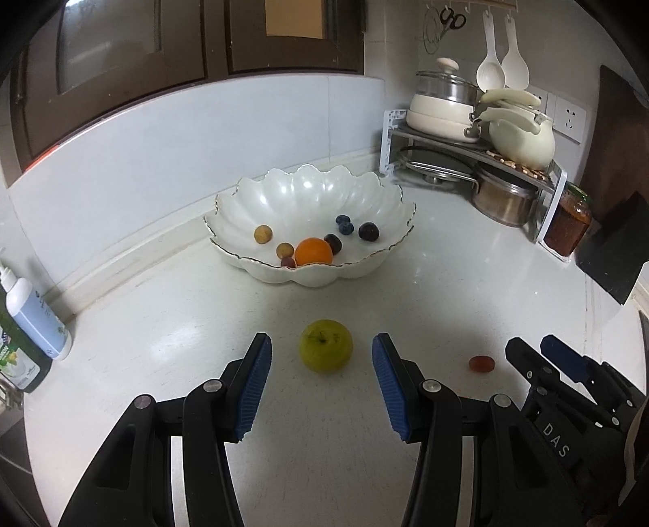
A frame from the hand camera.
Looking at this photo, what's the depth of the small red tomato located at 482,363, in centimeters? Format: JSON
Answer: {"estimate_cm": 20.5}
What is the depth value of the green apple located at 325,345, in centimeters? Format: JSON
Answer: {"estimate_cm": 20.1}
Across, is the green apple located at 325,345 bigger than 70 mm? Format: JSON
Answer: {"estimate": false}
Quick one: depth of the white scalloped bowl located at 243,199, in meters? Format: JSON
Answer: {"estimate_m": 0.381}
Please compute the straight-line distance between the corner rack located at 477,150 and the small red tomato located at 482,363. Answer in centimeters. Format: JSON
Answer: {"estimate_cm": 42.2}
